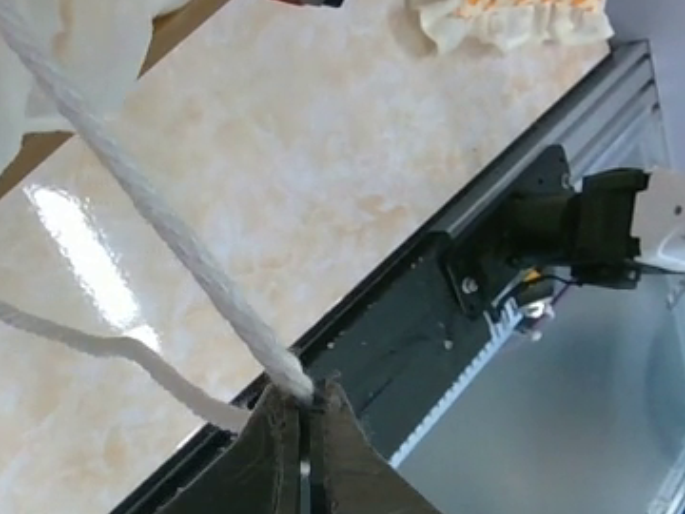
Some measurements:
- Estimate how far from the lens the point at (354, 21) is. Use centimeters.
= 53.0
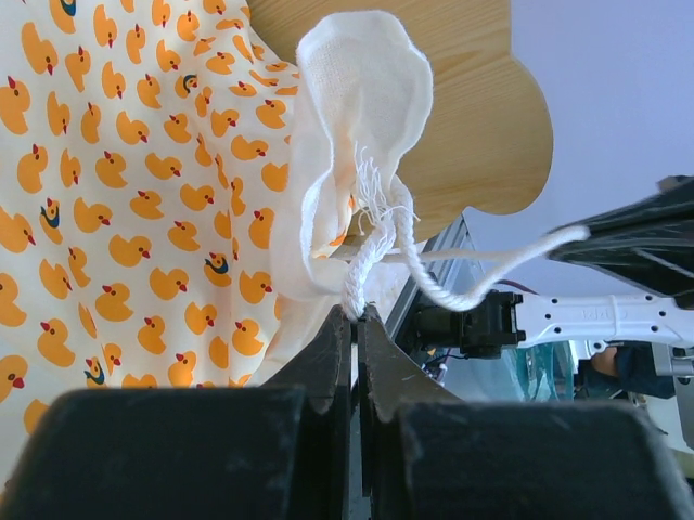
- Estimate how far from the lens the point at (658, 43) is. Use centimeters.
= 53.2
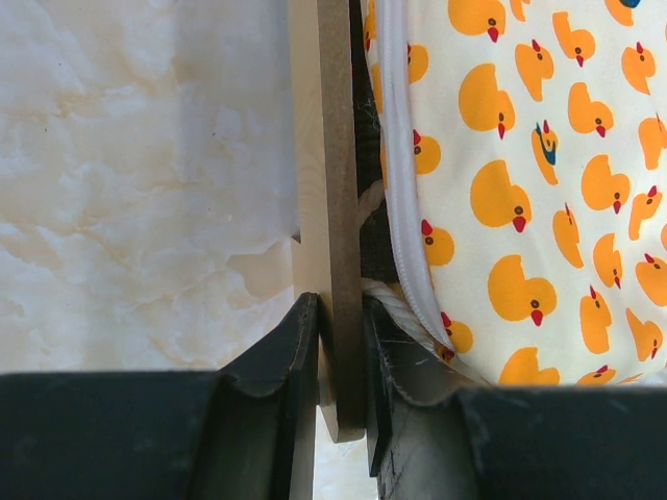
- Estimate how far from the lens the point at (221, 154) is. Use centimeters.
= 21.1
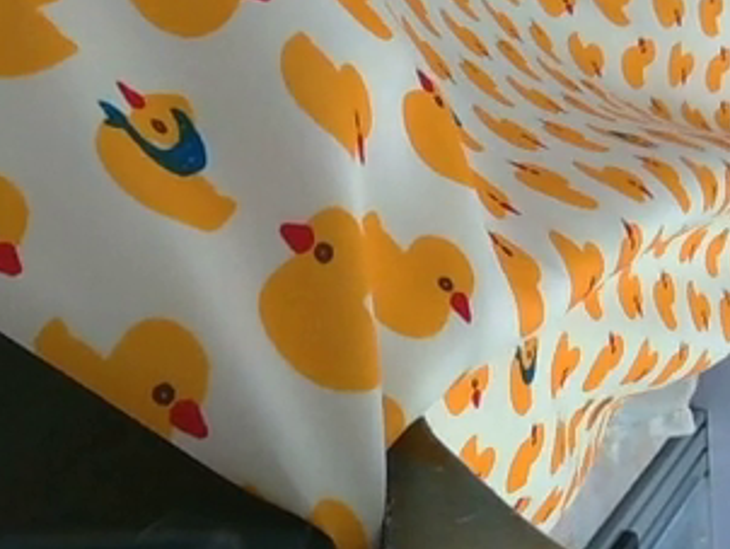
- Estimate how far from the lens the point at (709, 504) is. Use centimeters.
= 106.2
